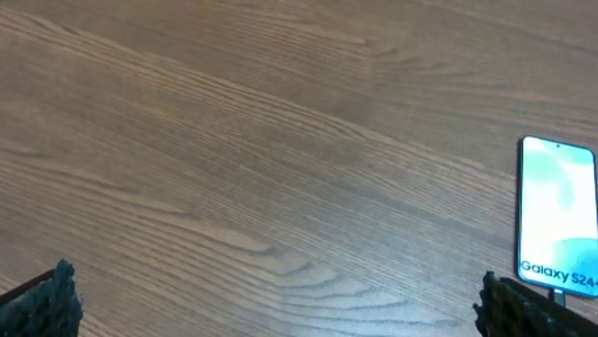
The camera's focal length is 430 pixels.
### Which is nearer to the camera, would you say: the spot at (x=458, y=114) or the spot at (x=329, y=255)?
The spot at (x=329, y=255).

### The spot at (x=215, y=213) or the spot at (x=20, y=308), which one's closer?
The spot at (x=20, y=308).

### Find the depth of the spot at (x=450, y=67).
51.3 cm.

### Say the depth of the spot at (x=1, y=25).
52.0 cm.

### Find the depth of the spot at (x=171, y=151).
45.5 cm.

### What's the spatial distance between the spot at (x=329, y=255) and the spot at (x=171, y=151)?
19.9 cm.

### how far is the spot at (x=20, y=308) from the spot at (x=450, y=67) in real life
51.7 cm.

